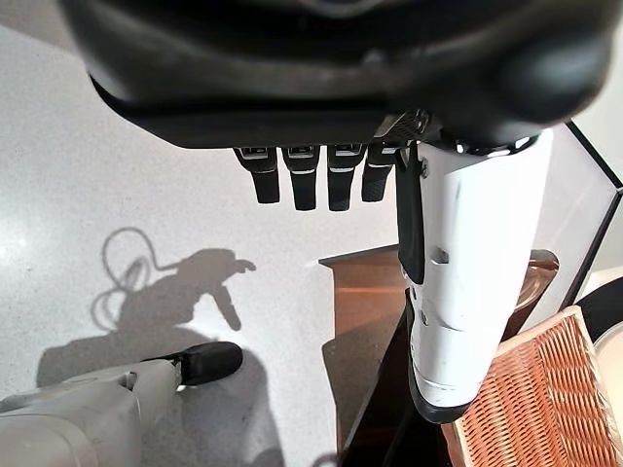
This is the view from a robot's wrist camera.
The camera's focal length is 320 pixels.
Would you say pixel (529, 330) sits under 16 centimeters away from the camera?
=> no
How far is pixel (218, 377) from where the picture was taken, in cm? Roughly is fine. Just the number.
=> 54
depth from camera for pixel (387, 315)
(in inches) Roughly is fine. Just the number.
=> 29
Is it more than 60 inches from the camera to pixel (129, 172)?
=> no
